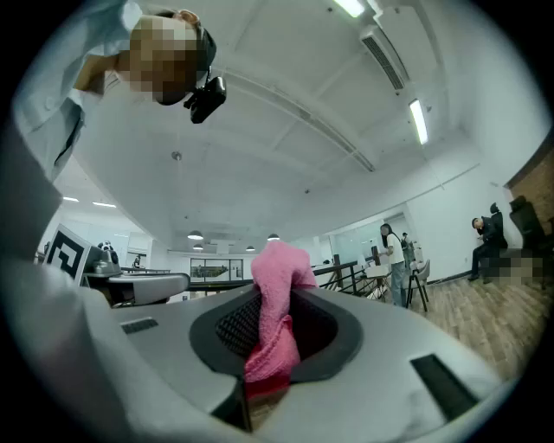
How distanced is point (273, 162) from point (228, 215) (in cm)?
351.3

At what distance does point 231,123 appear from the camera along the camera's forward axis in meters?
2.038

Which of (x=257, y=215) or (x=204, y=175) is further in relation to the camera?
(x=257, y=215)

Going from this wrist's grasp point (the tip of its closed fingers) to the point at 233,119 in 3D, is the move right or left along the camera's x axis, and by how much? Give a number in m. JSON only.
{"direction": "left", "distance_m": 0.813}

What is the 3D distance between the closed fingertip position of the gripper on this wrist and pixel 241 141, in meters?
2.991

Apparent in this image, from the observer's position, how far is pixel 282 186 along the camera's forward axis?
414.4 centimetres

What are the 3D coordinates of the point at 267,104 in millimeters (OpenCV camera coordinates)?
(-171, -1931, 1784)

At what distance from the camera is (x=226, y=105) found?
168.8 cm

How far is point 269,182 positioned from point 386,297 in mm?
4410

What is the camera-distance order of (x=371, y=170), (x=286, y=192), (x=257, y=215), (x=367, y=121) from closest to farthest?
(x=367, y=121), (x=371, y=170), (x=286, y=192), (x=257, y=215)

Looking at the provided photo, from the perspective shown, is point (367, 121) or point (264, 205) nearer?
point (367, 121)

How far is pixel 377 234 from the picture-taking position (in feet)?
14.404

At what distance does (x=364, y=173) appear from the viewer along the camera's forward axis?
11.209ft

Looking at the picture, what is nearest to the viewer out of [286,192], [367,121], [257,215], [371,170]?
[367,121]

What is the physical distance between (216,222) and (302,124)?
5.646m

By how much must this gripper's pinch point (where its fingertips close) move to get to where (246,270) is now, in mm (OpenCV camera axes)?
(-1844, 3011, 7050)

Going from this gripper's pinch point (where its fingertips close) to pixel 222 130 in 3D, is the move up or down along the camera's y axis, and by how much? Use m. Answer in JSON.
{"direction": "up", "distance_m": 1.765}

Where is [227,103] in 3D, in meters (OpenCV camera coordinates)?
(-0.845, -1.910, 1.660)

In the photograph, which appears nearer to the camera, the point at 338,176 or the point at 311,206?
the point at 338,176

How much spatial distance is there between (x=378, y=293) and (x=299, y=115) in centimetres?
418.8

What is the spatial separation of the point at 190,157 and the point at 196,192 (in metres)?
1.493

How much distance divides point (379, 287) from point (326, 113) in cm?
407.9

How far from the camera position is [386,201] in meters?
2.946

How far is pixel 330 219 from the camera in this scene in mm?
4434

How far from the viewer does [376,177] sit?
312.3 centimetres

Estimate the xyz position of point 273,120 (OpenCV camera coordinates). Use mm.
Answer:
(-92, -1823, 2099)

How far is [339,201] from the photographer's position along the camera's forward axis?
4.136m
